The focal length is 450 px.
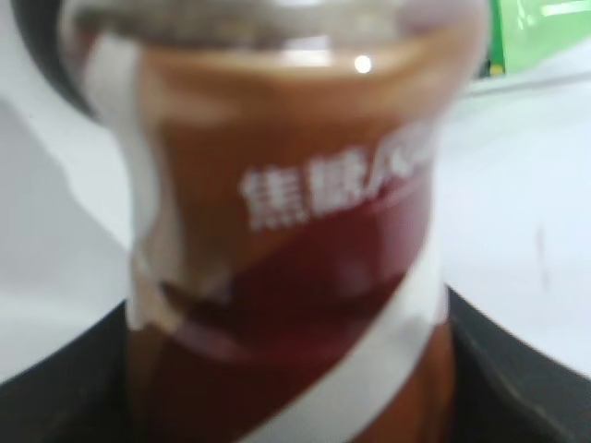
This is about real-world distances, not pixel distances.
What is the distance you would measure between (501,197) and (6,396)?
0.205m

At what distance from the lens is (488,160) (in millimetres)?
220

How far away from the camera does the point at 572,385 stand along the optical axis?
67 millimetres

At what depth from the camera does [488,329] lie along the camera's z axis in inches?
3.35

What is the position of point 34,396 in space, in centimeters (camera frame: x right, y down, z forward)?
(-3.8, 2.8, 6.6)

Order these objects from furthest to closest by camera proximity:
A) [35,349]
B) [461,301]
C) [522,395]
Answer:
[35,349] → [461,301] → [522,395]

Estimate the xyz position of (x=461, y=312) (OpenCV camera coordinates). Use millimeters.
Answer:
(33, 22, 91)

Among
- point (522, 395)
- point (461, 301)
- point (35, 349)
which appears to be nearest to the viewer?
point (522, 395)

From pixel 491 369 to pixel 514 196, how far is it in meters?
0.161

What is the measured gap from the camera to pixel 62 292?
15.1 centimetres

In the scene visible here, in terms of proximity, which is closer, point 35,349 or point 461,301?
point 461,301

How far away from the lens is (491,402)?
68 millimetres

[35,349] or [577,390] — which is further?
[35,349]

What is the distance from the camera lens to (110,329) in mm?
87

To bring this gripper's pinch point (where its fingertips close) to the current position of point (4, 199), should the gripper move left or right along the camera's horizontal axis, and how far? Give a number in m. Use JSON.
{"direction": "left", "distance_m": 0.091}

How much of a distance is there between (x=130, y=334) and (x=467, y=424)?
0.063 meters

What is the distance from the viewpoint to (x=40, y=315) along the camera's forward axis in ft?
0.472

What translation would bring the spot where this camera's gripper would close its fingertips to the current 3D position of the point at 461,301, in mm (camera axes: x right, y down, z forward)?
(36, -5, -25)

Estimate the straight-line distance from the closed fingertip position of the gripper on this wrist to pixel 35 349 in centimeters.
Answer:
8.3

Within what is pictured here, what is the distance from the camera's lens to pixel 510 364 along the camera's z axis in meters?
0.074

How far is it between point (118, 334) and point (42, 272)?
80 millimetres

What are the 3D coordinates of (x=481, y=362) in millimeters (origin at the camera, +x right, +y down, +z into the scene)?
(30, 26, 74)

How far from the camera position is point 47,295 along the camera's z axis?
0.483ft

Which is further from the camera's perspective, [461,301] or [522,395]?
[461,301]

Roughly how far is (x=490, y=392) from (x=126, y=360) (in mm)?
61
